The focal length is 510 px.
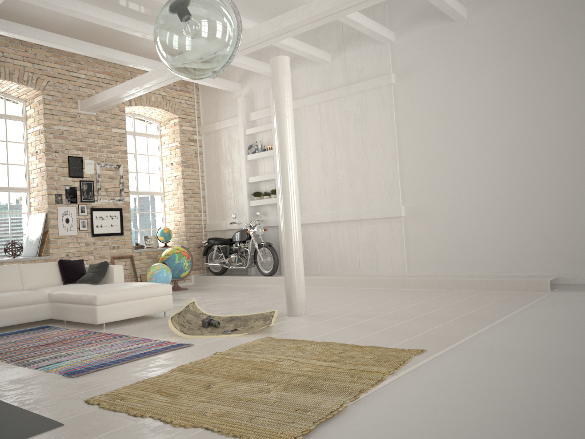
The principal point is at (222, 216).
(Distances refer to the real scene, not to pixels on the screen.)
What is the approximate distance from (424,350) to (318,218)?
224 inches

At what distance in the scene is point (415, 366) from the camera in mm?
3555

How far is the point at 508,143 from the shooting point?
7.42 meters

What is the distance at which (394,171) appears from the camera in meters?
8.60

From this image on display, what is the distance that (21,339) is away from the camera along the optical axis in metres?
5.53

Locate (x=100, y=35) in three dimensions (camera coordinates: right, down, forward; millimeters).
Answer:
(-2219, -3293, 9263)

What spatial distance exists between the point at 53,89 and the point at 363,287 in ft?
21.0

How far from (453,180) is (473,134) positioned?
2.46ft

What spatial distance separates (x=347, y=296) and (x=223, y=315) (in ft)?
7.01

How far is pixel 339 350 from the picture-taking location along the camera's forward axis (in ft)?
13.5

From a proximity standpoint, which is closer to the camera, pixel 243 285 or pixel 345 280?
pixel 345 280

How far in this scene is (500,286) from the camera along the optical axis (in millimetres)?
6984

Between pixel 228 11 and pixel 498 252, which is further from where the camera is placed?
pixel 498 252

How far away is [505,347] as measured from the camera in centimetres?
399

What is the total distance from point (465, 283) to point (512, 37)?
3.62m

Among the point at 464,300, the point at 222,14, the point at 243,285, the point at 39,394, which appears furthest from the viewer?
the point at 243,285

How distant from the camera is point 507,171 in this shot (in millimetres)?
7438

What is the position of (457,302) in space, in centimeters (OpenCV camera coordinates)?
(293, 106, 635)

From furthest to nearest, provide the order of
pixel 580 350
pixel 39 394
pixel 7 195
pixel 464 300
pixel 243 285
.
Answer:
pixel 243 285 → pixel 7 195 → pixel 464 300 → pixel 580 350 → pixel 39 394

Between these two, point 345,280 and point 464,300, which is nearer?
point 464,300

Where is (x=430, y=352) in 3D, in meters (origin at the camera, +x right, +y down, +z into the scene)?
(1.59, 1.04, 3.90)

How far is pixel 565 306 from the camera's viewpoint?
18.6 feet

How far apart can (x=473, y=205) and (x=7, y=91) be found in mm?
8024
